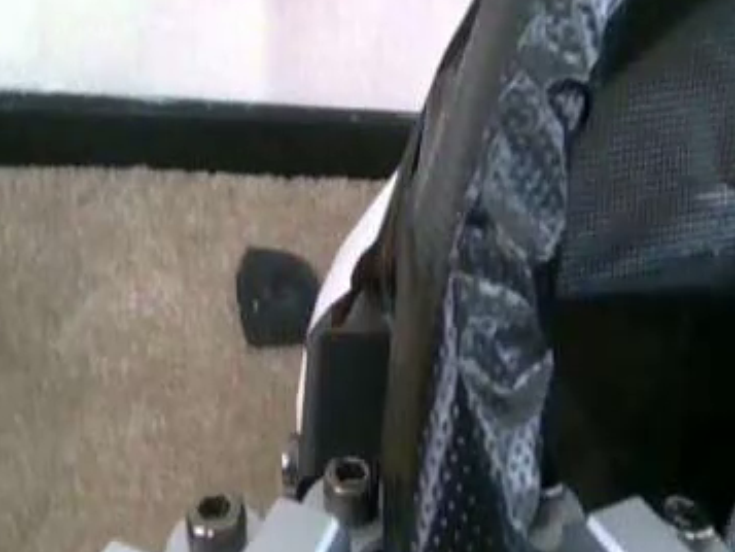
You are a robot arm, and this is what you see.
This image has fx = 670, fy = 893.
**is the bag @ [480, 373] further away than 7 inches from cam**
No

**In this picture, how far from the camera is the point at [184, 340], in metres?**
Roughly 0.450 metres from the viewpoint.

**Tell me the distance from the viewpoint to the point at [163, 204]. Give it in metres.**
It's roughly 0.491 metres from the lens.

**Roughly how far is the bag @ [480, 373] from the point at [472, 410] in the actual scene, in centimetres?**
It comes to 0.3 centimetres.

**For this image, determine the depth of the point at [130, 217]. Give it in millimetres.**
It's about 480 millimetres away.

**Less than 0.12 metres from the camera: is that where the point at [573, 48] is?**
Yes

